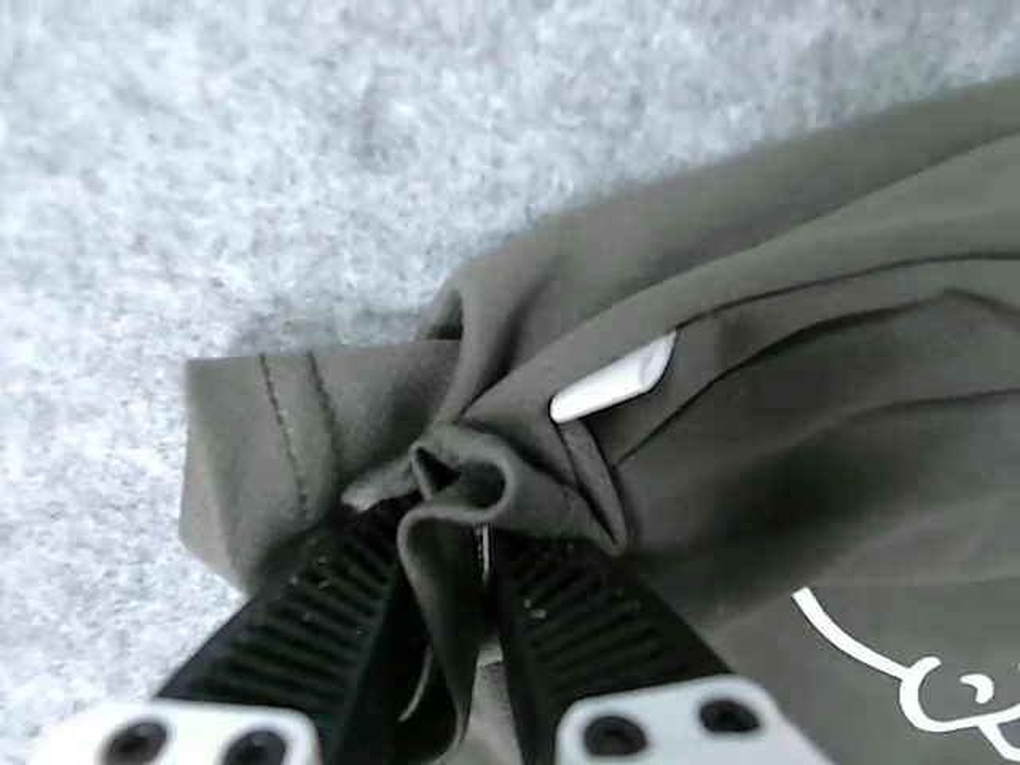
length the small white label please 2.2 centimeters.
Work out how far the small white label seen at (614, 380) is from the shirt seen at (765, 383). 3.0 centimeters.
What distance separates the shirt from the camera? 12.7 centimeters.
